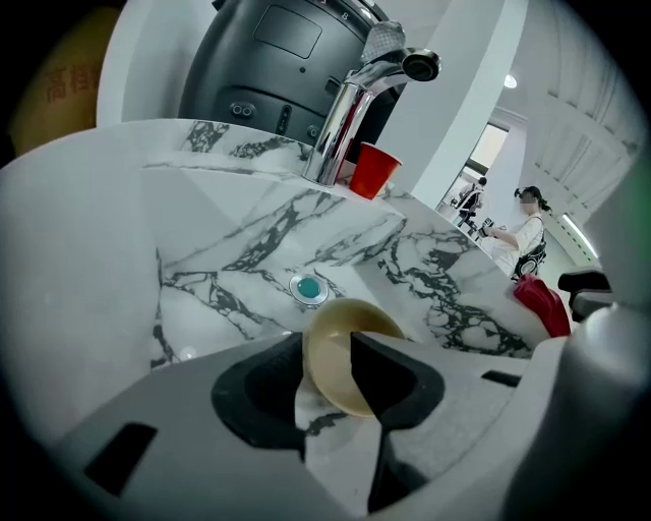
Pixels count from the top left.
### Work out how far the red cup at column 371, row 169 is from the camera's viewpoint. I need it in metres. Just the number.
0.209

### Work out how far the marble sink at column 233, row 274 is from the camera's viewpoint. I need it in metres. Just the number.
0.190

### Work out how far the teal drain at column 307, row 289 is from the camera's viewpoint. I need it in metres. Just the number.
0.224

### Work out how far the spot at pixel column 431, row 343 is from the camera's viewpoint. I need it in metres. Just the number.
0.223

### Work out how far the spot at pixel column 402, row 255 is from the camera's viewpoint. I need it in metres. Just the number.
0.302

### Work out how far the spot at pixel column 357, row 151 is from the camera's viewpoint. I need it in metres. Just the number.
0.657

